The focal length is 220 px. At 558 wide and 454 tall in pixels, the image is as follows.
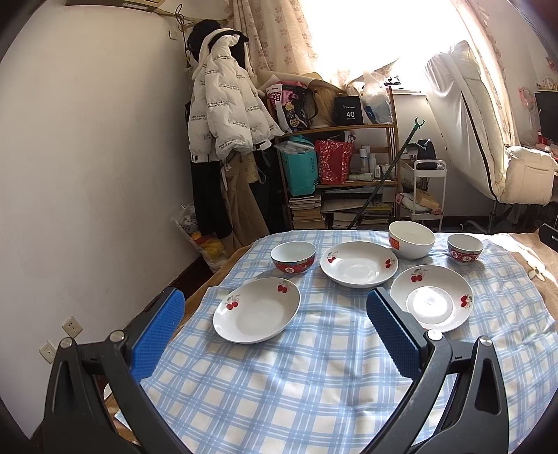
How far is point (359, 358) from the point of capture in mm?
278

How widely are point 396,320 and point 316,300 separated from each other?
35.4 centimetres

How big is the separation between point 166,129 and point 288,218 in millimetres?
951

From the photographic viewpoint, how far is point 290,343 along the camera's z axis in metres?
0.331

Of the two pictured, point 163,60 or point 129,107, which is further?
point 163,60

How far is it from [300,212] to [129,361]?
123.8 centimetres

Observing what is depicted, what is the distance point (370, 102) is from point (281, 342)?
116.3 cm

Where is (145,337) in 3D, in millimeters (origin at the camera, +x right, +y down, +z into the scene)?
(-51, 42, 64)

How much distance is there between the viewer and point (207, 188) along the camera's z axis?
110.4cm

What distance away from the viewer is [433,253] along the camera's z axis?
45.7cm

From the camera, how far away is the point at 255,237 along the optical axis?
51.04 inches

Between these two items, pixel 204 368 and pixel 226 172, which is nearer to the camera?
pixel 204 368

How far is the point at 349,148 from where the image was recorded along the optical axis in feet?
3.563

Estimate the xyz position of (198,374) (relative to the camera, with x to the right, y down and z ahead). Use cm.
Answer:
(-13.2, 25.1, 28.9)

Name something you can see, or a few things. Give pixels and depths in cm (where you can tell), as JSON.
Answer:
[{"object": "cluttered wooden shelf", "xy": [341, 168], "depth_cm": 111.0}, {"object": "white wall", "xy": [87, 175]}, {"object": "large white bowl", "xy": [411, 239]}, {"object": "blue checked cloth", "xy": [296, 384], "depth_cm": 25.8}]

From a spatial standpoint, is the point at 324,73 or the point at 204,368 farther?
the point at 324,73

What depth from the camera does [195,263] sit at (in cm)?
135.1

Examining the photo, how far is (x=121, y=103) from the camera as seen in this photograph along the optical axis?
78.1 cm
